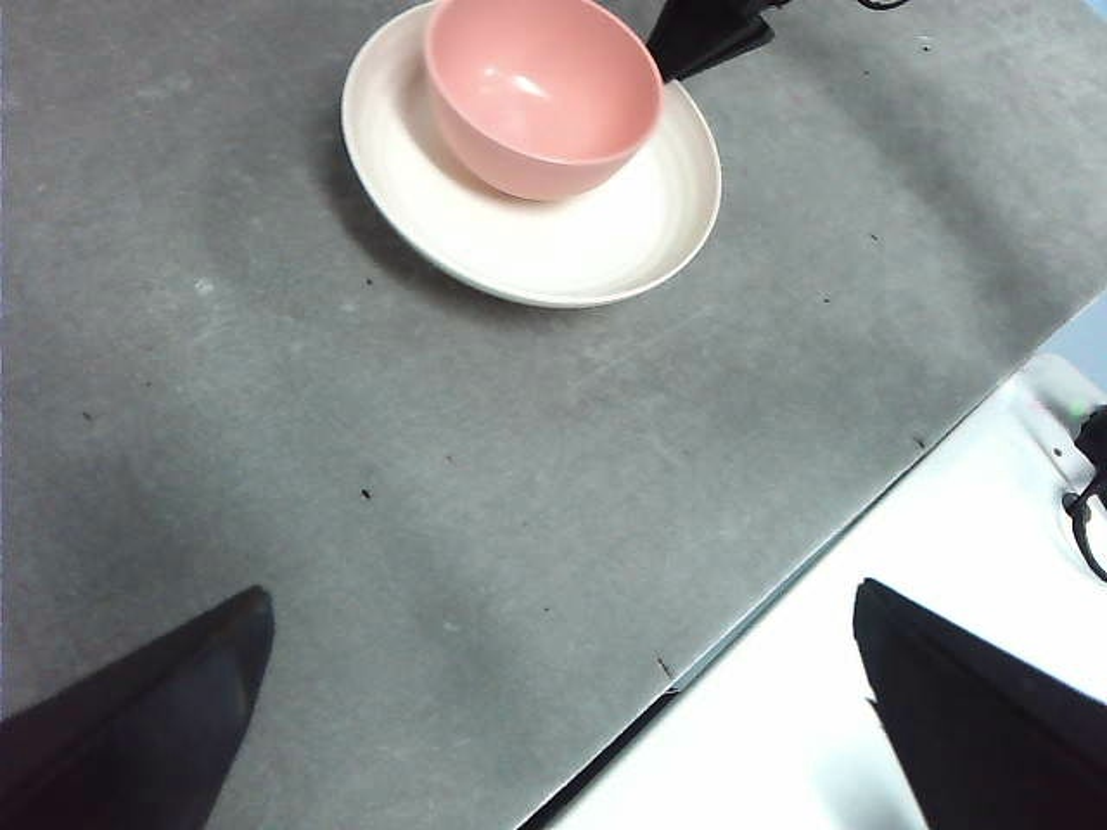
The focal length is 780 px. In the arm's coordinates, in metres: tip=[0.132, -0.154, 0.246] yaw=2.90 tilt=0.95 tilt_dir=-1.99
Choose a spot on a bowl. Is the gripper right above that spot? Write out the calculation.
Bowl: pixel (543, 85)
Where the gripper would land: (434, 798)
Gap right in the picture ≈ 0.026 m
Gap up in the picture ≈ 0.379 m
Picture right, in the arm's axes = (cos(yaw), sin(yaw)) = (cos(2.90), sin(2.90)) = (-0.971, 0.239)
Picture up, in the arm's axes = (-sin(yaw), cos(yaw)) = (-0.239, -0.971)
Move = gap right * picture right + gap up * picture up = 0.026 * (-0.971, 0.239) + 0.379 * (-0.239, -0.971) = (-0.116, -0.362) m
Goal = tip + move = (0.132, -0.154) + (-0.116, -0.362) = (0.016, -0.516) m
Distance to move = sqrt((-0.116)^2 + (-0.362)^2) = 0.380 m
Lined up (within 0.02 m)? 0.380 >= 0.02, so no
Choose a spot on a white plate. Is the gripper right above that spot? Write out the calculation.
White plate: pixel (601, 246)
Where the gripper would land: (434, 798)
Gap right in the picture ≈ 0.070 m
Gap up in the picture ≈ 0.294 m
Picture right, in the arm's axes = (cos(yaw), sin(yaw)) = (cos(2.90), sin(2.90)) = (-0.971, 0.239)
Picture up, in the arm's axes = (-sin(yaw), cos(yaw)) = (-0.239, -0.971)
Move = gap right * picture right + gap up * picture up = 0.070 * (-0.971, 0.239) + 0.294 * (-0.239, -0.971) = (-0.138, -0.269) m
Goal = tip + move = (0.132, -0.154) + (-0.138, -0.269) = (-0.006, -0.423) m
Distance to move = sqrt((-0.138)^2 + (-0.269)^2) = 0.302 m
Lined up (within 0.02 m)? 0.302 >= 0.02, so no
